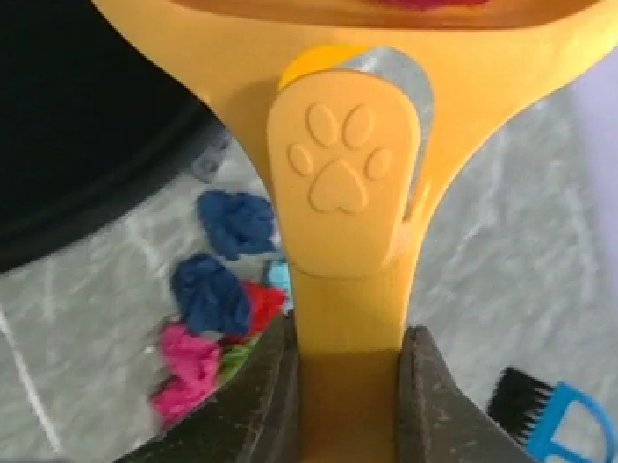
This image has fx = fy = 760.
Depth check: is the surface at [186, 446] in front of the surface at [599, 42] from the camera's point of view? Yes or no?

Yes.

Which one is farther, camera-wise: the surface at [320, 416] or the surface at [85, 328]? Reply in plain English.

The surface at [85, 328] sits farther back.

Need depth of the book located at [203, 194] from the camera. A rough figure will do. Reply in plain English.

I don't see the book anywhere in the frame.

